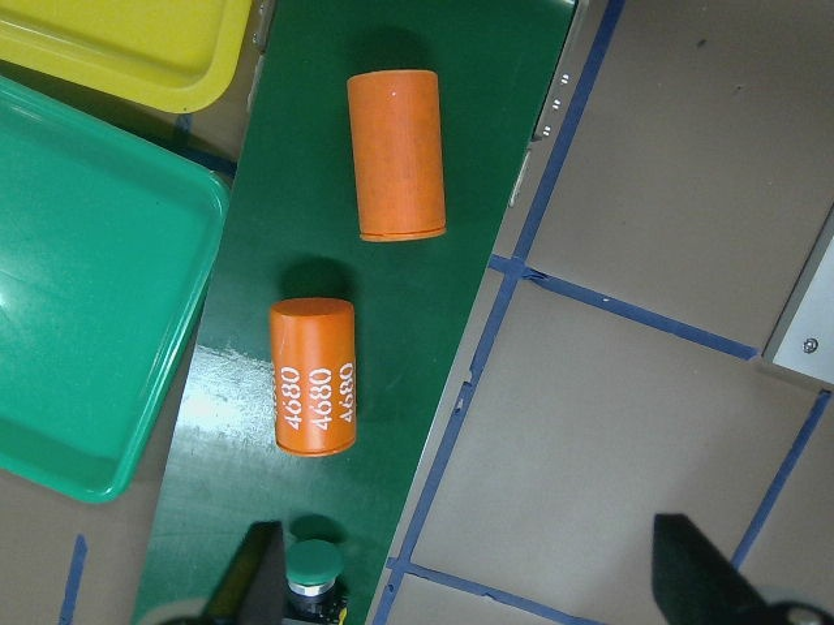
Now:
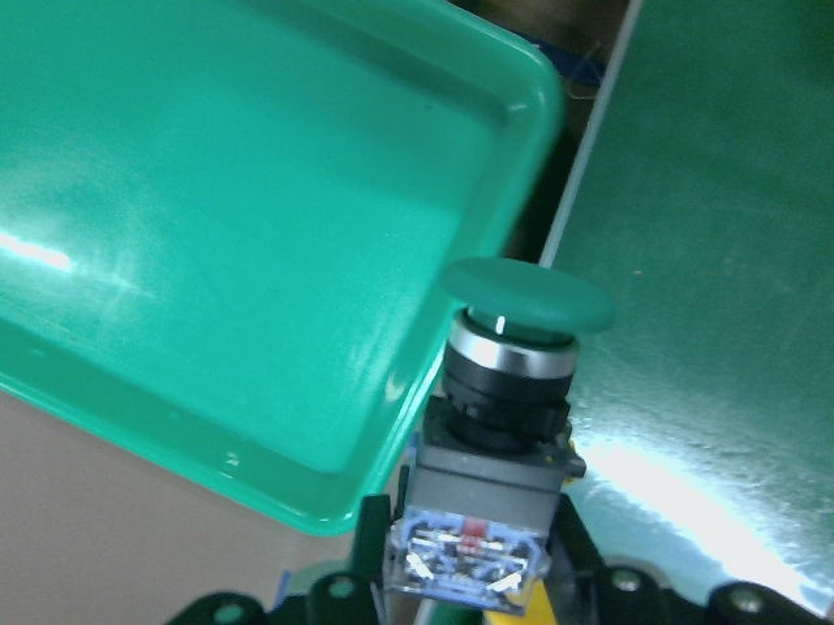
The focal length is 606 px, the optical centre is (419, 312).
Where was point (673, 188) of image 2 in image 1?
[269, 268]
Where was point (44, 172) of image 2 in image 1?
out of view
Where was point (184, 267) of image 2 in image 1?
out of view
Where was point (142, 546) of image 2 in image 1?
out of view
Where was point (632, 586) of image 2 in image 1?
on the gripper
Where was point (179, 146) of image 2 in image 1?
out of view
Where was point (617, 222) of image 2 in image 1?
[239, 287]
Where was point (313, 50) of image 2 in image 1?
[74, 165]
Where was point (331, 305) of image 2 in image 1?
[99, 337]
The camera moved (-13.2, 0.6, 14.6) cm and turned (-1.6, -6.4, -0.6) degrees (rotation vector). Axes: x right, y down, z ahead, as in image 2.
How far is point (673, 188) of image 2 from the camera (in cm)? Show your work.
Match in image 1: (269, 268)
Lens distortion: small
With the camera's turn undone = (269, 268) rotated by (1.6, 6.4, 0.6) degrees = (339, 251)
Shift in x = 339 - 673 = -334 px
Pixels from centre = 339 - 419 = -80 px
Depth = (focal length · move right - pixels from centre · move ahead) / shift = (606 · (-13.2) - (-80) · 14.6) / (-334) = (-7999.2 - (-1168)) / (-334) = -6831.2 / (-334) = 20.5 cm
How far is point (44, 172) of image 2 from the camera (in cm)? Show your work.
Match in image 1: out of view, so can't triangulate
Depth by eye ≈ 29.4 cm
